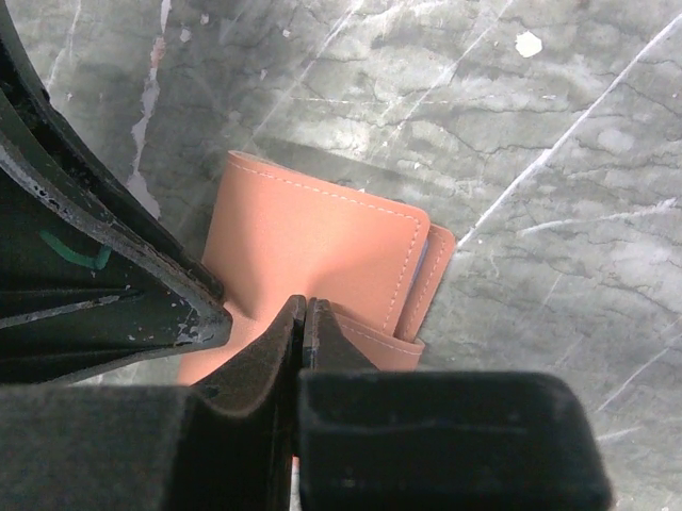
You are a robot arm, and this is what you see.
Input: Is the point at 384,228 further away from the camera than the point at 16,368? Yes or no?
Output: yes
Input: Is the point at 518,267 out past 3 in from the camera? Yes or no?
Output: yes
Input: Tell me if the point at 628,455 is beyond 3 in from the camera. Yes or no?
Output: yes
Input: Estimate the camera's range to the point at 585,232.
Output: 6.0 in
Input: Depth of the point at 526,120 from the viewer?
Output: 5.8 in
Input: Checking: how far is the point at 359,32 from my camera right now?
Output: 5.8 in
